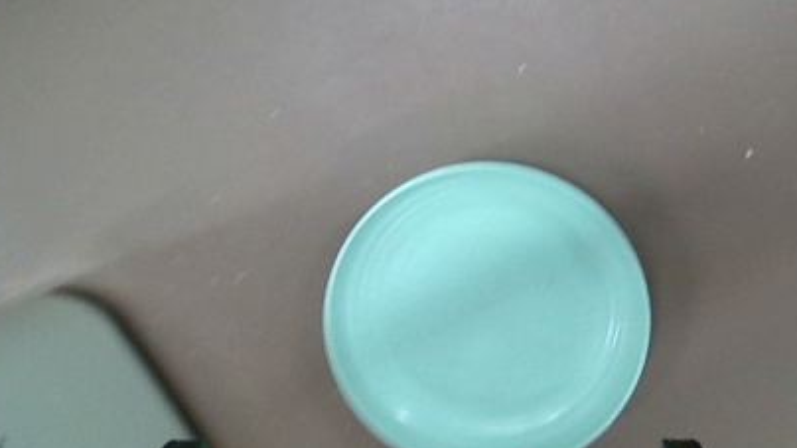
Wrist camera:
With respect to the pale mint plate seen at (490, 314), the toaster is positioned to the left in the frame.
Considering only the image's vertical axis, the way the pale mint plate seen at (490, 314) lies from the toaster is up.
